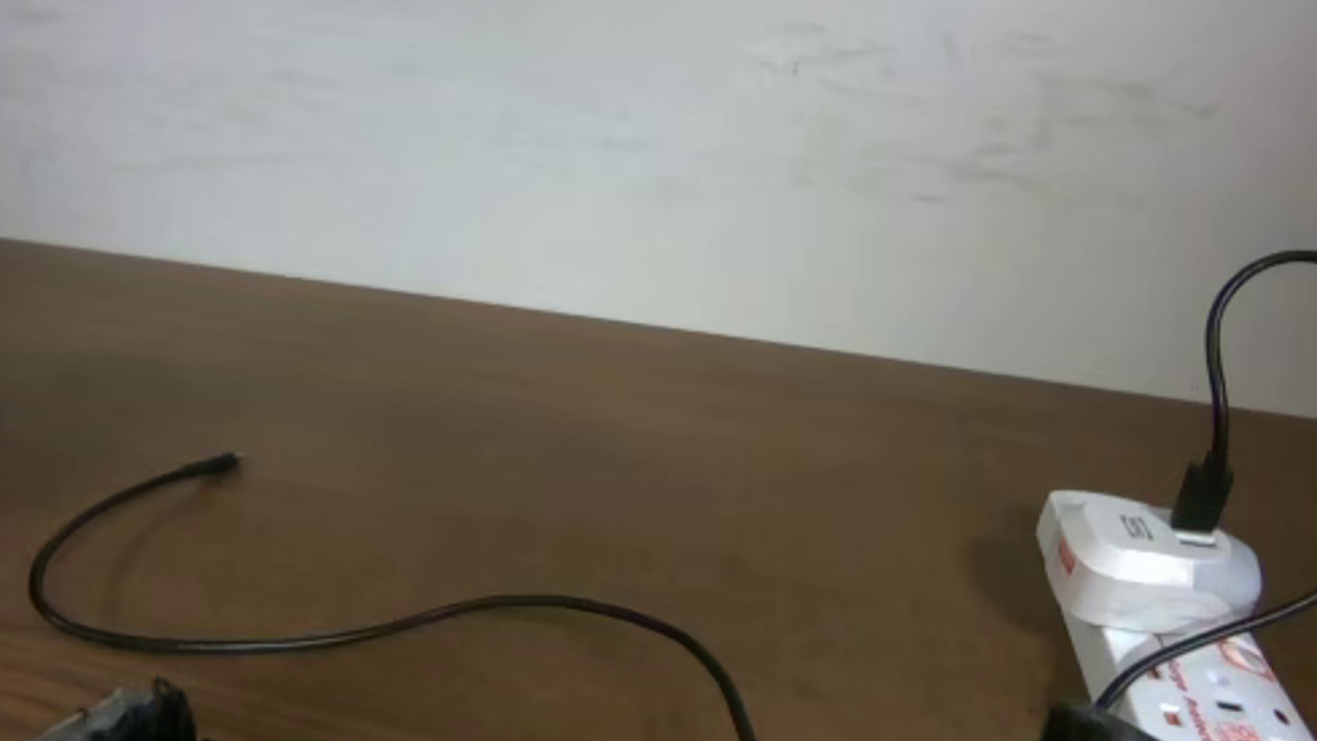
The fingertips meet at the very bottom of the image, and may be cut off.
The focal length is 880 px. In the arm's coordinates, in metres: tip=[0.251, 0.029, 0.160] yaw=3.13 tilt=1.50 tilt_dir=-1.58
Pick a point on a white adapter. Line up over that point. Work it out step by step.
White adapter: at (1148, 580)
Going straight down, the gripper lands: below the image
Error right in the image ≈ 0.203 m
Error up in the image ≈ 0.193 m
Image right, in the arm's axes = (cos(yaw), sin(yaw)) = (cos(3.13), sin(3.13)) = (-1.000, 0.012)
Image up, in the arm's axes = (-sin(yaw), cos(yaw)) = (-0.012, -1.000)
Move = error right × image right + error up × image up = 0.203 × (-1.000, 0.012) + 0.193 × (-0.012, -1.000) = (-0.205, -0.191) m
Goal = tip + move = (0.251, 0.029) + (-0.205, -0.191) = (0.046, -0.162) m
Length of the move = √((-0.205)² + (-0.191)²) = 0.280 m
Lined up already (within 0.02 m)? 0.280 ≥ 0.02, so no
